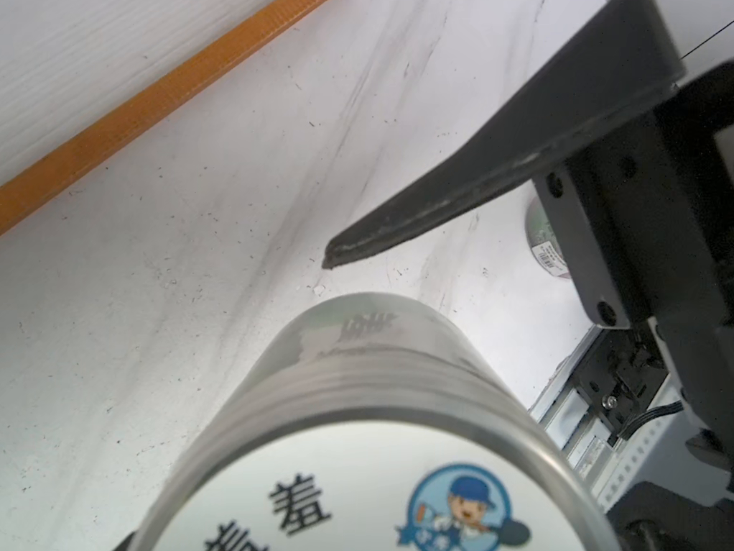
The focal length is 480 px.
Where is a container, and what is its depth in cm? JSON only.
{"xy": [374, 548], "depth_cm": 6.7}
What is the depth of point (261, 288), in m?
0.35
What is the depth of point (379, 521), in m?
0.07
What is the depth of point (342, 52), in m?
0.41
